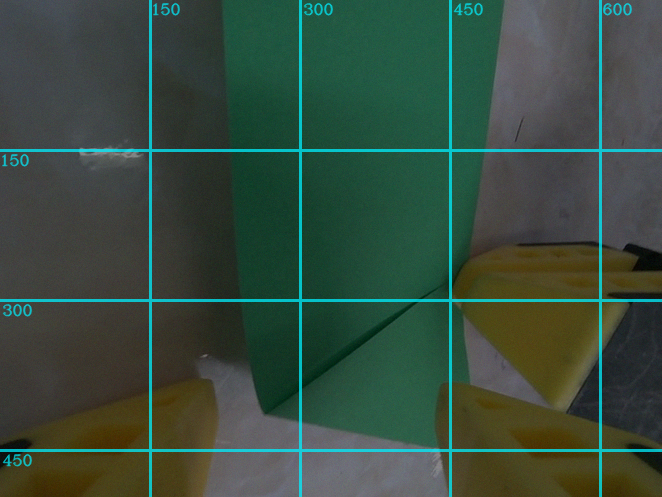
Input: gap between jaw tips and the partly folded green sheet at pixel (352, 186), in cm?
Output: 5.5
